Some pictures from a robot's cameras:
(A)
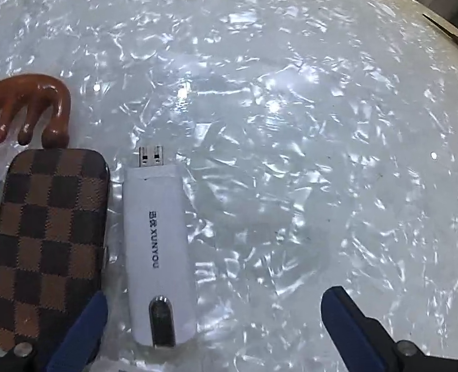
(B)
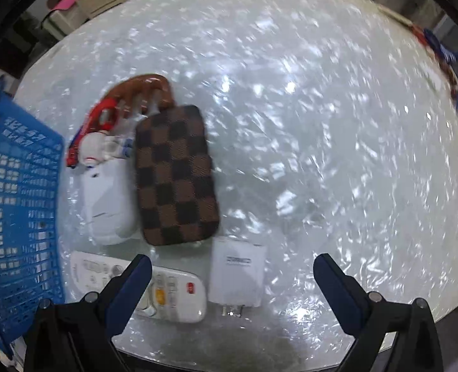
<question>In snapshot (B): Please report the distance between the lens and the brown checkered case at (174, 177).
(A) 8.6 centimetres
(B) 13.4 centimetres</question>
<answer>B</answer>
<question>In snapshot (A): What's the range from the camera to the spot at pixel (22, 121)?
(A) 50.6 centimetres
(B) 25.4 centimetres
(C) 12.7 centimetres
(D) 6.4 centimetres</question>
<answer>C</answer>
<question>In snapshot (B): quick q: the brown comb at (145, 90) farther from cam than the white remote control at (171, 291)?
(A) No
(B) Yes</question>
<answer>B</answer>
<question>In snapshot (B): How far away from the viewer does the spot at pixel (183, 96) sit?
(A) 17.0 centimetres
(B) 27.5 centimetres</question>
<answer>A</answer>
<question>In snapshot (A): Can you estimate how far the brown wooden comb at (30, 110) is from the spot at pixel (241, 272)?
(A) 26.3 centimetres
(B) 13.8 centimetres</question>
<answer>B</answer>
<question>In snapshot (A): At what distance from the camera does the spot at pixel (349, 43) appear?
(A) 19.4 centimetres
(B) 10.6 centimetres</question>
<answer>A</answer>
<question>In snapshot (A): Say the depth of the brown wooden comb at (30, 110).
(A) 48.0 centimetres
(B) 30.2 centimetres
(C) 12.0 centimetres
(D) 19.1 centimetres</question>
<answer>C</answer>
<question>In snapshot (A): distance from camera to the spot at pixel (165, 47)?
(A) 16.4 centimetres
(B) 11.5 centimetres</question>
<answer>A</answer>
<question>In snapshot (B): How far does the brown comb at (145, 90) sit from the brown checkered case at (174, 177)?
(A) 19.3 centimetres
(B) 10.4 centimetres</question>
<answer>B</answer>
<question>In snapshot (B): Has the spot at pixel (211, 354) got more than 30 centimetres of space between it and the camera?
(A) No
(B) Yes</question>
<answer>A</answer>
